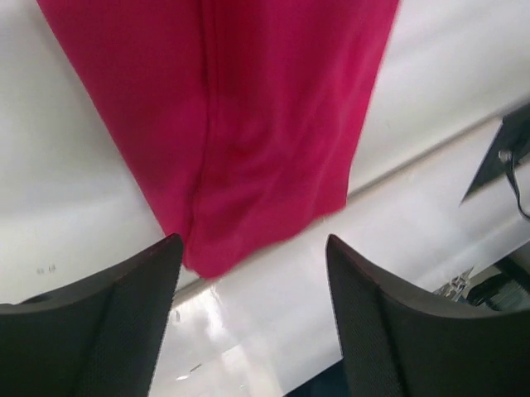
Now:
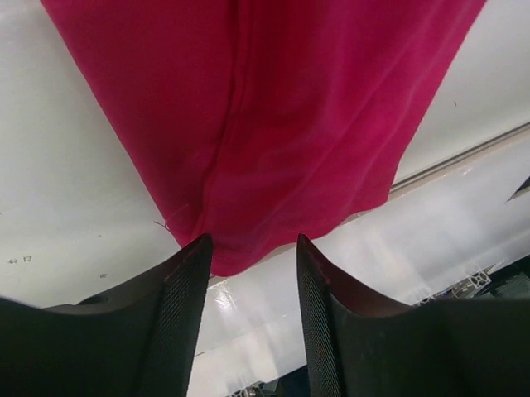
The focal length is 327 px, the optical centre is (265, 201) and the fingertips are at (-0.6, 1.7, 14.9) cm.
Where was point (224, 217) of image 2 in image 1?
[210, 225]
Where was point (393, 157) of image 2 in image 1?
[343, 168]
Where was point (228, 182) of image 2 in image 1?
[212, 196]
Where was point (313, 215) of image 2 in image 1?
[281, 218]
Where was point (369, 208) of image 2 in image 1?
[331, 213]
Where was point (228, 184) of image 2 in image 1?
[212, 197]
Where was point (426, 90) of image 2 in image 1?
[356, 114]
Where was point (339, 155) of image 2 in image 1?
[295, 168]
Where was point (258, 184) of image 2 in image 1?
[235, 195]
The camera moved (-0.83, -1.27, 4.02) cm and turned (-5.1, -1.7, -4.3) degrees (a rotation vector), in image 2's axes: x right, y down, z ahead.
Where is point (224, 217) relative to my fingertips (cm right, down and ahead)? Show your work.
Same point in image 1: (210, 225)
Lens distortion: small
Corrected for the turn = (210, 225) rotated by (5.1, 1.7, 4.3) degrees = (219, 192)
Shift in y = 192 - 217 = -25 px
Pixels from centre = 192 - 201 = -9 px
Depth = (focal length × move down - pixels from centre × move ahead) / shift = (327 × (-1.27) - (-9) × 4.02) / (-25) = (-415.29 - (-36.18)) / (-25) = -379.11 / (-25) = 15.2 cm
Right of the camera = (x - centre x) × depth / focal length = (224 - 265) × 15.2 / 327 = -1.9 cm
Down from the camera = (y - centre y) × depth / focal length = (217 - 201) × 15.2 / 327 = 0.7 cm
Offset = (right, down, depth) - fingertips = (-1.9, 0.7, 15.2) - (-0.6, 1.7, 14.9) = (-1.3, -1.0, 0.3) cm
Between the fingers? maybe
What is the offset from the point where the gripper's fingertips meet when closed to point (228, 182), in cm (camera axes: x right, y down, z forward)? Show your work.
Same point in image 1: (212, 196)
Lens distortion: small
Corrected for the turn = (212, 196) rotated by (5.1, 1.7, 4.3) degrees = (223, 163)
Shift in y = 163 - 182 = -19 px
Pixels from centre = 163 - 201 = -38 px
Depth = (focal length × move down - pixels from centre × move ahead) / shift = (327 × (-1.27) - (-38) × 4.02) / (-19) = (-415.29 - (-152.76)) / (-19) = -262.53 / (-19) = 13.8 cm
Right of the camera = (x - centre x) × depth / focal length = (228 - 265) × 13.8 / 327 = -1.6 cm
Down from the camera = (y - centre y) × depth / focal length = (182 - 201) × 13.8 / 327 = -0.8 cm
Offset = (right, down, depth) - fingertips = (-1.6, -0.8, 13.8) - (-0.6, 1.7, 14.9) = (-1.0, -2.5, -1.1) cm
Between the fingers? no
